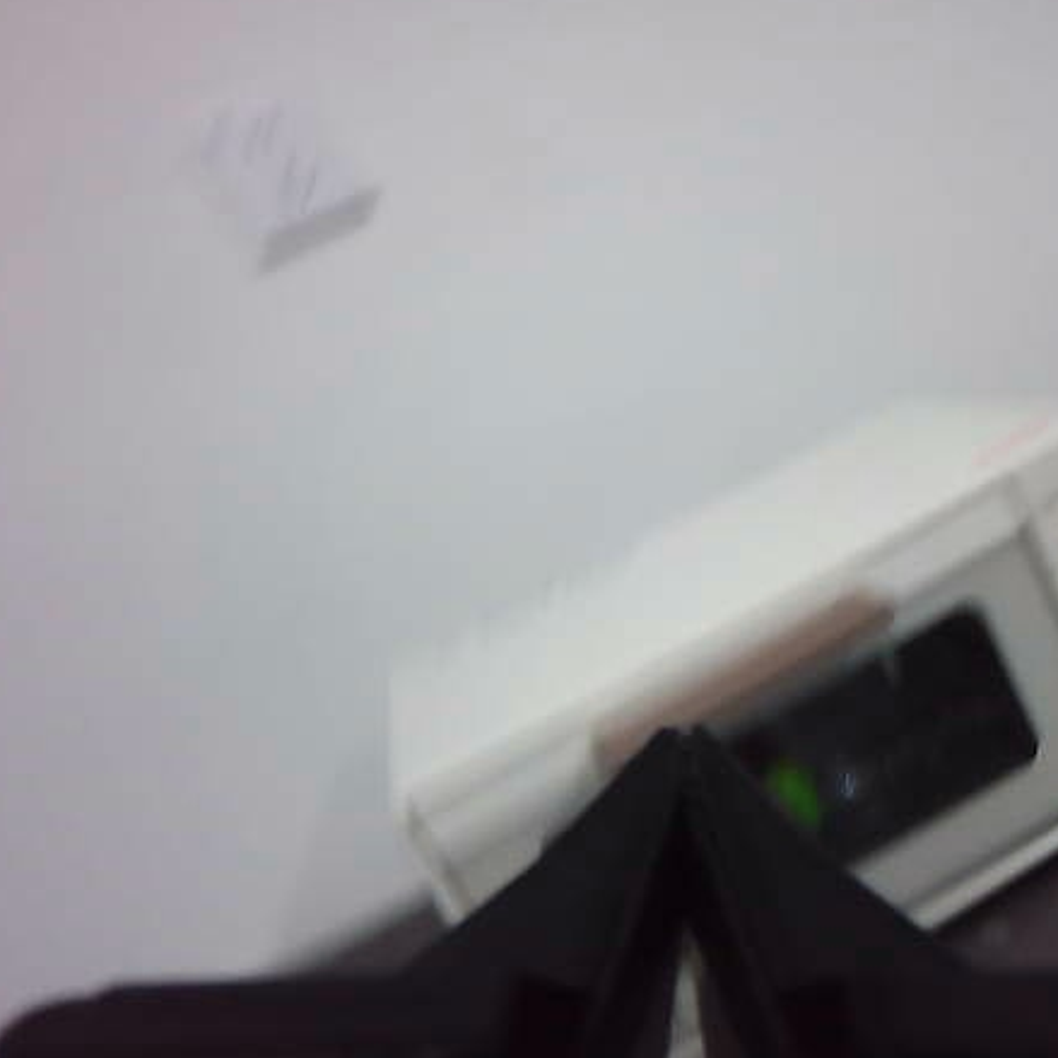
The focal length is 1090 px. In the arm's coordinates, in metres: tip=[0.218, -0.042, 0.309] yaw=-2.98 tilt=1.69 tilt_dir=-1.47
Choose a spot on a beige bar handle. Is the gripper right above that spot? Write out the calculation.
Beige bar handle: pixel (724, 685)
Going straight down, the gripper lands: below the picture
Gap right in the picture ~ -0.024 m
Gap up in the picture ~ 0.292 m
Picture right, in the arm's axes = (cos(yaw), sin(yaw)) = (cos(-2.98), sin(-2.98)) = (-0.987, -0.161)
Picture up, in the arm's axes = (-sin(yaw), cos(yaw)) = (0.161, -0.987)
Move = gap right * picture right + gap up * picture up = -0.024 * (-0.987, -0.161) + 0.292 * (0.161, -0.987) = (0.071, -0.284) m
Goal = tip + move = (0.218, -0.042) + (0.071, -0.284) = (0.289, -0.326) m
Distance to move = sqrt(0.071**2 + (-0.284)**2) = 0.293 m
Lined up (within 0.02 m)? 0.293 >= 0.02, so no
